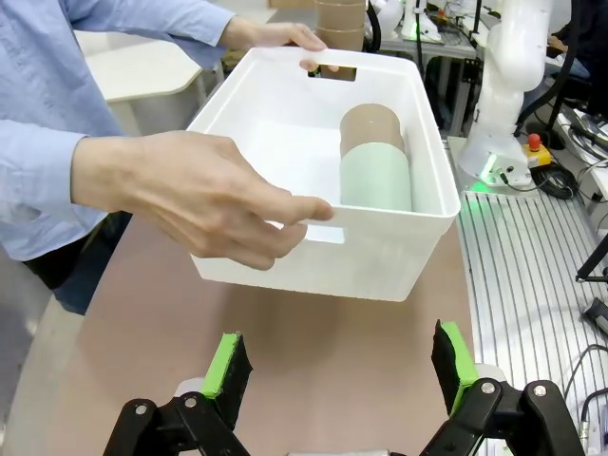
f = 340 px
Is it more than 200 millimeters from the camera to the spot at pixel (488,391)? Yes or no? No.
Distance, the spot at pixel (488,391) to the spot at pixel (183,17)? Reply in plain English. ~602 millimeters
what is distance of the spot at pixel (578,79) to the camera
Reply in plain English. It's roughly 1619 millimeters from the lens.
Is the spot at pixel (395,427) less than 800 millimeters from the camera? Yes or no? Yes.
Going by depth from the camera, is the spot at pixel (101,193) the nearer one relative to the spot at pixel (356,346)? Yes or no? Yes.
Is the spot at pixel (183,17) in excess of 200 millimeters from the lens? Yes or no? Yes.
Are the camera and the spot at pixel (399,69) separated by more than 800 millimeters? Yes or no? No.
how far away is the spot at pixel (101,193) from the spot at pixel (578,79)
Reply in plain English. They're about 2641 millimeters apart.
